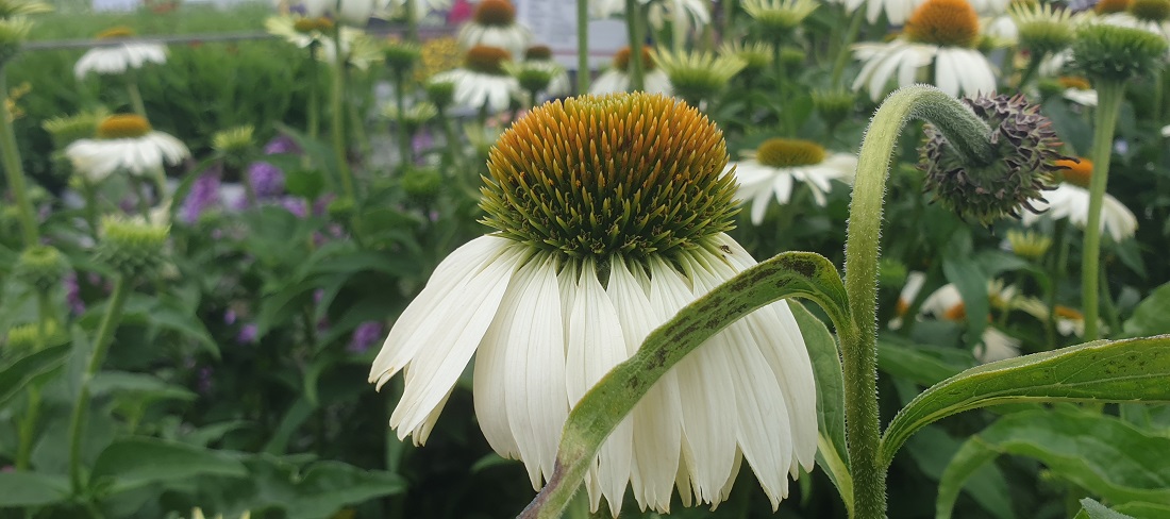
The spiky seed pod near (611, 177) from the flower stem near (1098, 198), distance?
roughly 6 in
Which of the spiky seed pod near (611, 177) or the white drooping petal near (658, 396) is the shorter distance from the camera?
the white drooping petal
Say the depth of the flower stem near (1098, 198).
roughly 11 in
